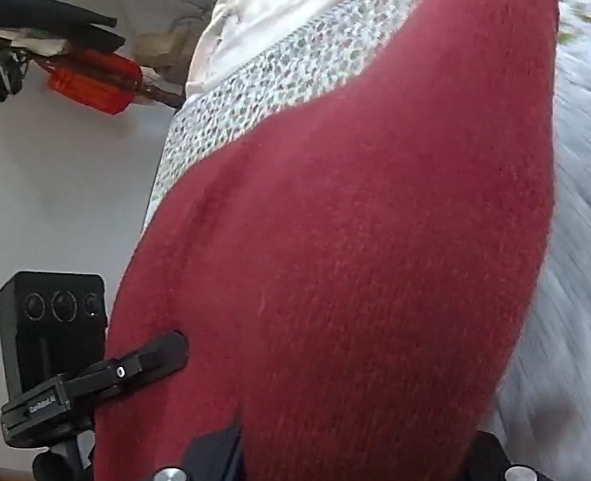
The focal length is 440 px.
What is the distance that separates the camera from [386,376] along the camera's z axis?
3.00 inches

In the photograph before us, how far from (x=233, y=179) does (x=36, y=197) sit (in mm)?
2032

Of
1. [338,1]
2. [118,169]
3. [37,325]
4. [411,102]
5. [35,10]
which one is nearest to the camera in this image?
[411,102]

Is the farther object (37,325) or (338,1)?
(338,1)

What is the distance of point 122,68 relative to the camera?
181.2cm

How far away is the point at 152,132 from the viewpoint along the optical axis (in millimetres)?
2148

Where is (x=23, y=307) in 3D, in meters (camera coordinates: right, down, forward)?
(-0.179, 0.038, 0.240)

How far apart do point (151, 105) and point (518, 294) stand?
7.608 ft

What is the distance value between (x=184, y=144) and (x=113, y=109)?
4.821 feet

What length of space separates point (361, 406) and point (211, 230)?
130 millimetres

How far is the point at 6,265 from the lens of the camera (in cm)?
172.9

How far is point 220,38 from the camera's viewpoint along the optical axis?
2.483ft

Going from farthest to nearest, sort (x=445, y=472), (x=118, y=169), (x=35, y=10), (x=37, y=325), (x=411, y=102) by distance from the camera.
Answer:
(x=118, y=169), (x=35, y=10), (x=37, y=325), (x=411, y=102), (x=445, y=472)

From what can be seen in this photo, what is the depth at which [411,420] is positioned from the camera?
74 millimetres

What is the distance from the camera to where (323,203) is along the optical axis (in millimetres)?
98

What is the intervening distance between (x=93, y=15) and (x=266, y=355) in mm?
1934

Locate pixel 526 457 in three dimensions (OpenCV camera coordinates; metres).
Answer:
(0.093, 0.088, 0.143)

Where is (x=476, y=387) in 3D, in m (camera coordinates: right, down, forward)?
(0.036, 0.029, 0.077)

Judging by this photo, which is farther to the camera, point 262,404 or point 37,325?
point 37,325

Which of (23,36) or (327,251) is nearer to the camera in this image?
(327,251)

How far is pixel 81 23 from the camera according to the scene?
1.501 metres

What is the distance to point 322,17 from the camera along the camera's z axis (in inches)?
17.45

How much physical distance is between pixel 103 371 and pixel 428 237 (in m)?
0.166
